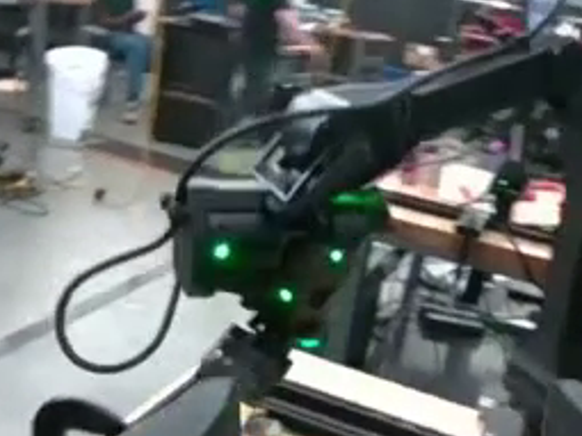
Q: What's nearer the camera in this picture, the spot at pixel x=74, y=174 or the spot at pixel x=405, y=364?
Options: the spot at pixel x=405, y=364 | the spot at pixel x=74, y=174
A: the spot at pixel x=405, y=364
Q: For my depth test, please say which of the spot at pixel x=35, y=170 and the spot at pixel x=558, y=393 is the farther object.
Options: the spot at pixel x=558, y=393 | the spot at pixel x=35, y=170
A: the spot at pixel x=35, y=170
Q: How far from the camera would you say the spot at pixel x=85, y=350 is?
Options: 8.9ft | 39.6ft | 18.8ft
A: 8.9ft
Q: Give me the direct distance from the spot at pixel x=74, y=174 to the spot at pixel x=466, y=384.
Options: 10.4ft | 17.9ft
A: 10.4ft
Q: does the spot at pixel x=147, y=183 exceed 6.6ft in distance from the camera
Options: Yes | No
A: Yes
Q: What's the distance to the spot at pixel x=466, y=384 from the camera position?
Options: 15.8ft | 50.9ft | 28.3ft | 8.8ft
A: 8.8ft
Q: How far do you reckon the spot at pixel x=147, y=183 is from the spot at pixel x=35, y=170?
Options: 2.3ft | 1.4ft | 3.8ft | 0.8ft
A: 2.3ft
